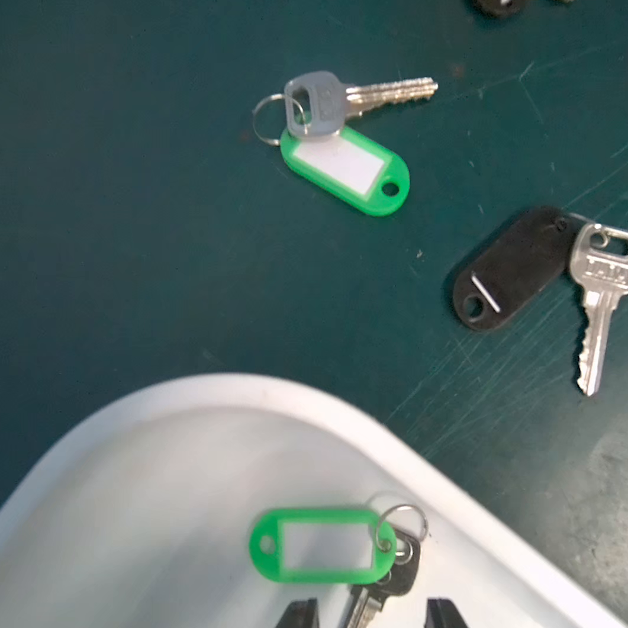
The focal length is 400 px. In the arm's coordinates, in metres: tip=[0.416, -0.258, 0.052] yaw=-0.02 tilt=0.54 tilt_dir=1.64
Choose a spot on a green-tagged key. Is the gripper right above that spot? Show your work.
Green-tagged key: at (316, 545)
Going straight down, the gripper lands at: (377, 555)
Offset right in the image ≈ -0.018 m
Offset up in the image ≈ 0.003 m
Image right, in the arm's axes = (cos(yaw), sin(yaw)) = (cos(-0.02), sin(-0.02)) = (1.000, -0.020)
Image up, in the arm's axes = (-sin(yaw), cos(yaw)) = (0.020, 1.000)
Move = offset right × image right + offset up × image up = -0.018 × (1.000, -0.020) + 0.003 × (0.020, 1.000) = (-0.018, 0.003) m
New position = tip + move = (0.416, -0.258) + (-0.018, 0.003) = (0.398, -0.255) m
Length of the move = √((-0.018)² + 0.003²) = 0.018 m
Lined up (within 0.02 m)? 0.018 < 0.02, so yes
